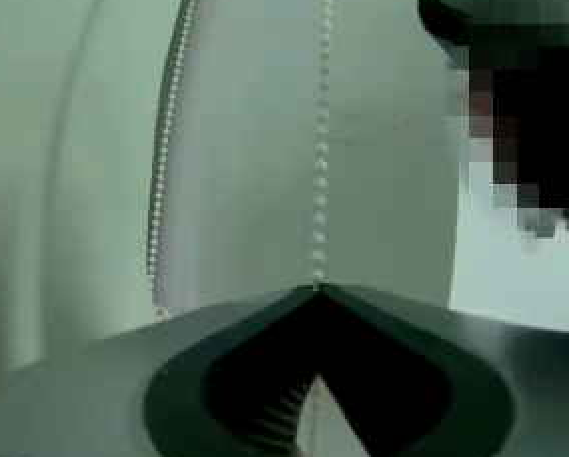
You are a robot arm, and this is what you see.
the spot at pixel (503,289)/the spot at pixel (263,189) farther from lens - The spot at pixel (503,289)
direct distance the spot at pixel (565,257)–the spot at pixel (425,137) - 201.3 centimetres
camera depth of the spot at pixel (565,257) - 142.2 centimetres
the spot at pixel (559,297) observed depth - 144.9 centimetres
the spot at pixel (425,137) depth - 17.5 centimetres
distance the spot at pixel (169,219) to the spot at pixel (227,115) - 8.7 centimetres
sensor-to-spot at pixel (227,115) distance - 20.0 centimetres
